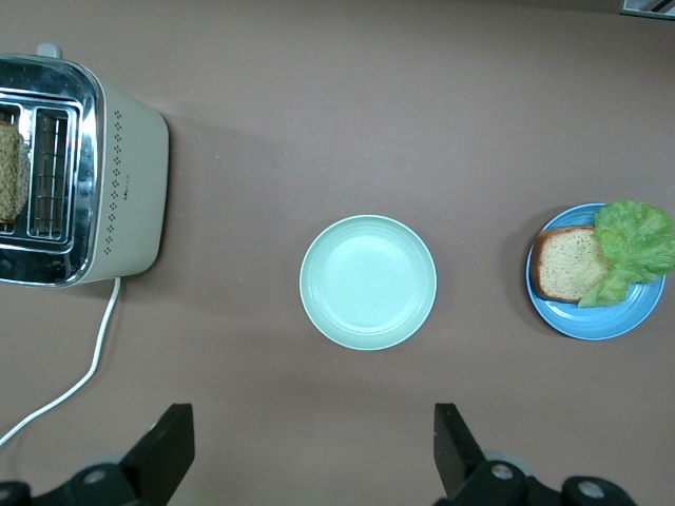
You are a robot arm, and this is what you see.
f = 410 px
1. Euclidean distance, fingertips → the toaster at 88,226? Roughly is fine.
40 centimetres
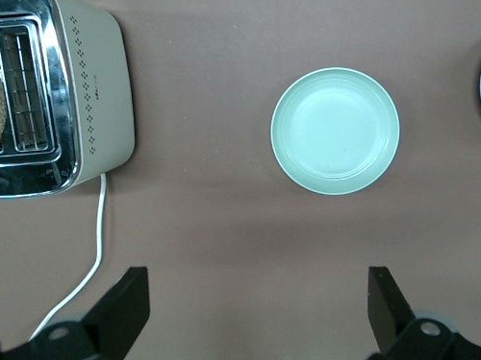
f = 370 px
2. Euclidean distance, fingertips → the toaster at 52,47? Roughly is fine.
38 centimetres
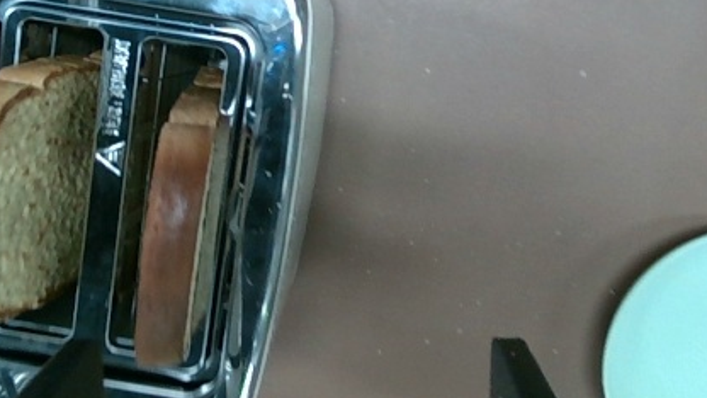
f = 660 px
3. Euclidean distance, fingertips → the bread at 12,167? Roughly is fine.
15 centimetres
